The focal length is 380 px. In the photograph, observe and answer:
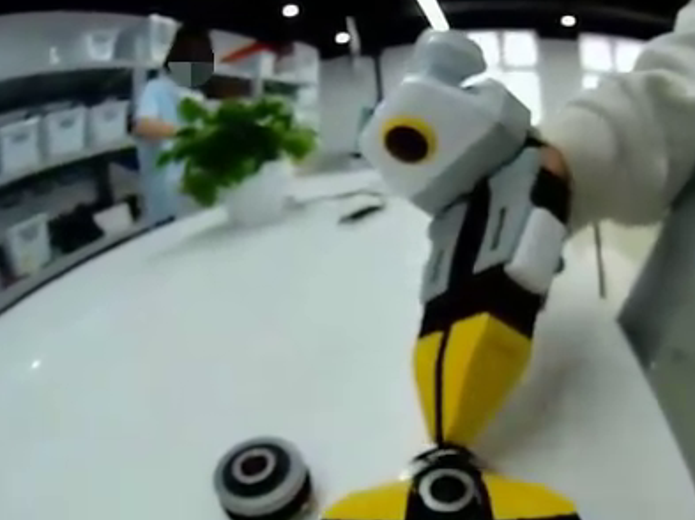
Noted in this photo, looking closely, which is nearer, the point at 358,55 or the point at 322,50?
the point at 358,55

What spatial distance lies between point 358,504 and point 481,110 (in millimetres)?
164

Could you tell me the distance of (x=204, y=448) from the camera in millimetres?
176

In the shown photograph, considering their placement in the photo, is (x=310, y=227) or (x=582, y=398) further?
(x=310, y=227)

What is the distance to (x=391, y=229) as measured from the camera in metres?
0.56

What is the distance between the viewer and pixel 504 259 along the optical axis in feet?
0.46

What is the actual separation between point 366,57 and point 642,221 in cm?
539.6

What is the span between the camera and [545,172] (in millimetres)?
148

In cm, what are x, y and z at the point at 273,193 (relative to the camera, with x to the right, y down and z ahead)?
(-16.8, -14.7, 82.0)

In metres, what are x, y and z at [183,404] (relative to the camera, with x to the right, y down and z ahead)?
(-0.113, 0.088, 0.219)

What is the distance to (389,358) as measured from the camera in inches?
9.10

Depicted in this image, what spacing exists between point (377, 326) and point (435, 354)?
12.1cm

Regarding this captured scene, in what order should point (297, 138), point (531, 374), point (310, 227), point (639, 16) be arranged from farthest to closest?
point (639, 16), point (297, 138), point (310, 227), point (531, 374)

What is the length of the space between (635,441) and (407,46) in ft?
18.55

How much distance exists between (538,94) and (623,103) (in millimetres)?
5103

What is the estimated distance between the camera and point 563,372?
0.18 m

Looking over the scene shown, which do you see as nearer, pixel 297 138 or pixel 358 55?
pixel 297 138

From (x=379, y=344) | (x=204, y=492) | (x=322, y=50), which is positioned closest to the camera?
(x=204, y=492)

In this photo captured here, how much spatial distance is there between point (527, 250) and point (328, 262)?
0.33 metres

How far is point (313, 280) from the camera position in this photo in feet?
1.31

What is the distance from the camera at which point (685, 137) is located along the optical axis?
0.17 metres

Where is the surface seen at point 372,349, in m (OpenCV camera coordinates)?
(0.016, 0.059, 0.246)

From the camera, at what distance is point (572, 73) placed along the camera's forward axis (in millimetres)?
3976
